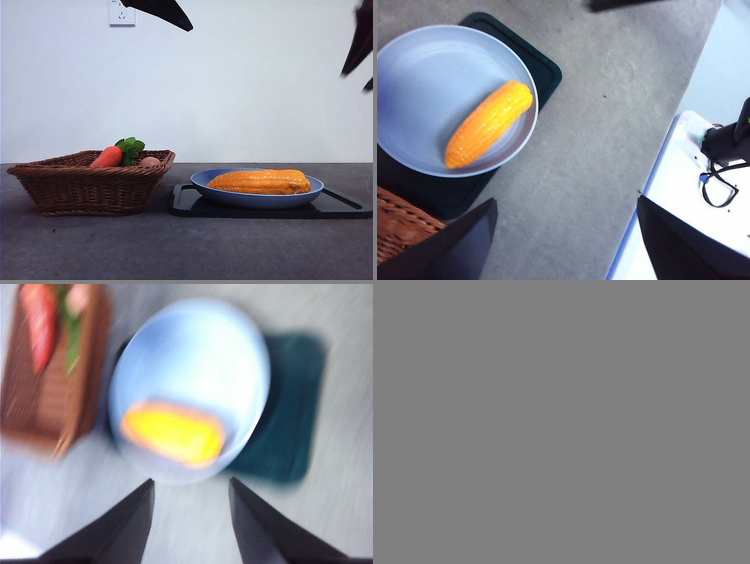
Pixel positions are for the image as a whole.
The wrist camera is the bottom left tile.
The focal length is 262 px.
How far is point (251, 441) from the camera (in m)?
0.276
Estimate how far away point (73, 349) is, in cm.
40.7
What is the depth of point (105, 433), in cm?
39.0
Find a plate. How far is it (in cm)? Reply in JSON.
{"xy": [198, 354], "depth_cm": 31.5}
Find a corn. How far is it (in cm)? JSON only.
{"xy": [173, 433], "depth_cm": 27.4}
